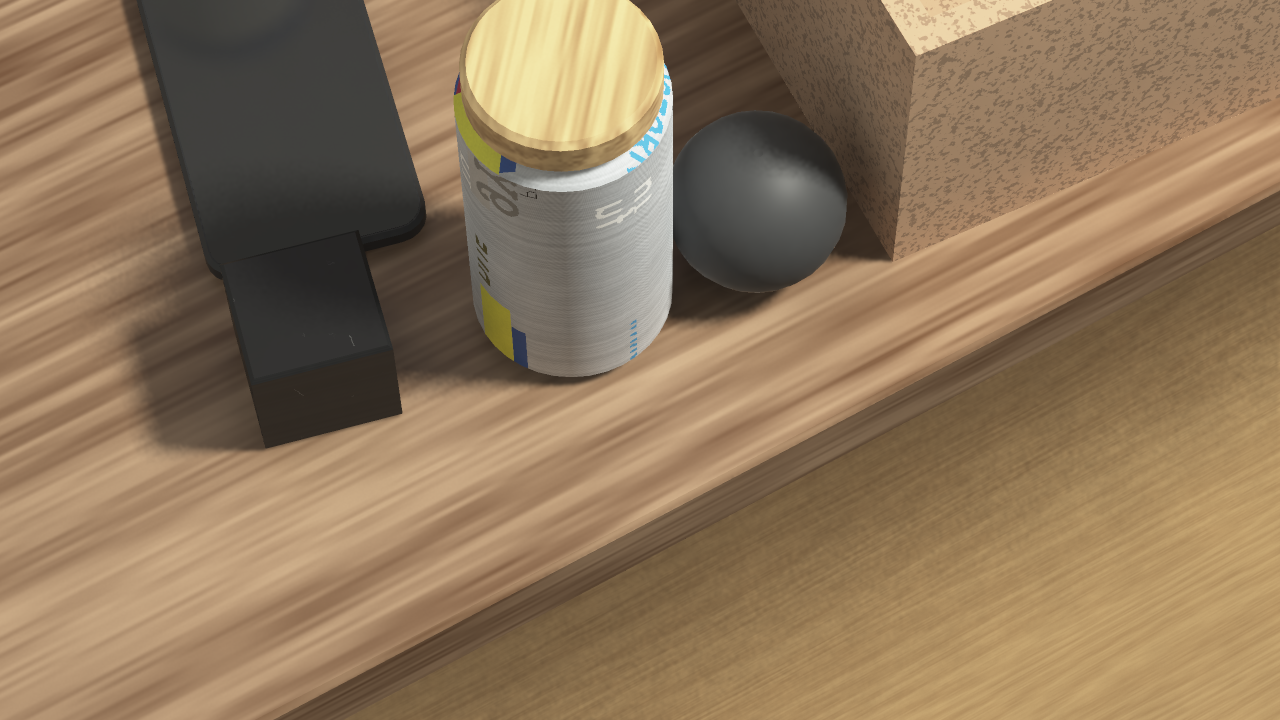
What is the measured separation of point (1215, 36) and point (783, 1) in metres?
0.140

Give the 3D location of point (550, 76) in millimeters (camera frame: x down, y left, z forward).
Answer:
(-82, 26, 985)

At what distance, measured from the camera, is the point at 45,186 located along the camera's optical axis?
1.131 m

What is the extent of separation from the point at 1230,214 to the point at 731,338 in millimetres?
171

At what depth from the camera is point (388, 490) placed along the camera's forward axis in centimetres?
107.6

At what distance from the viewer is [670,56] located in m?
1.154

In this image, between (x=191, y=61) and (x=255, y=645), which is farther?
(x=191, y=61)

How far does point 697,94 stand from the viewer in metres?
1.147

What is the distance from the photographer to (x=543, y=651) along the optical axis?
2.050 metres

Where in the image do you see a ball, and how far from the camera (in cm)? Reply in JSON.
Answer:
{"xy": [757, 201], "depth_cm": 106.3}

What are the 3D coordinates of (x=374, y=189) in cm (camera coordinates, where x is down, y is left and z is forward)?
(-5.6, 8.7, 112.0)

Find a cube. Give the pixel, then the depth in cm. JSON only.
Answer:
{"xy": [312, 338], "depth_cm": 105.1}

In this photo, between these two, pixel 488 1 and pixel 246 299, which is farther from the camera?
pixel 488 1

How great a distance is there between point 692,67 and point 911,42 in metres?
0.153

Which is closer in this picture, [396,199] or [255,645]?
[255,645]

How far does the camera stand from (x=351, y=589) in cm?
106.0

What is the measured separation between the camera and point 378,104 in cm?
113.6

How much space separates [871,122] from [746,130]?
0.040 m

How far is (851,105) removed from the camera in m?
1.089
